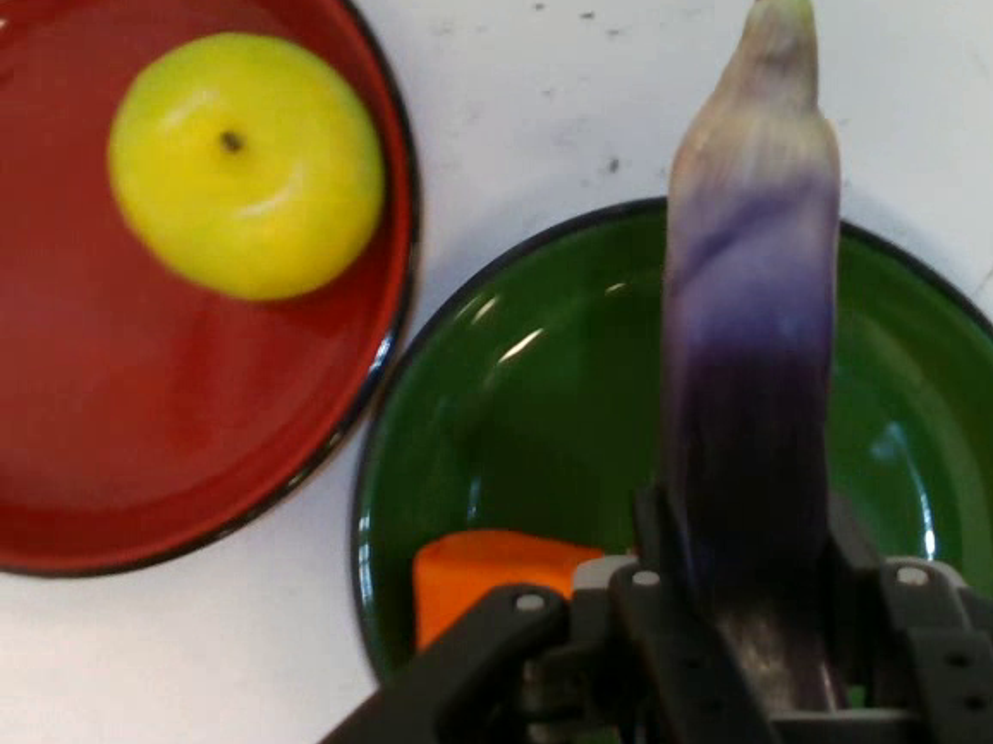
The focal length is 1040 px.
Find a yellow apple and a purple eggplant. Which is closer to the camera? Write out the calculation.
Yellow apple: at (244, 164), depth ≈ 31.3 cm
Purple eggplant: at (753, 323), depth ≈ 15.2 cm
Depths: 15.2 < 31.3
Closer to the camera: purple eggplant
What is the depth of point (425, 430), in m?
0.351
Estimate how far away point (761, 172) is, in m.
0.152
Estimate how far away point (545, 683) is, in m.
0.128
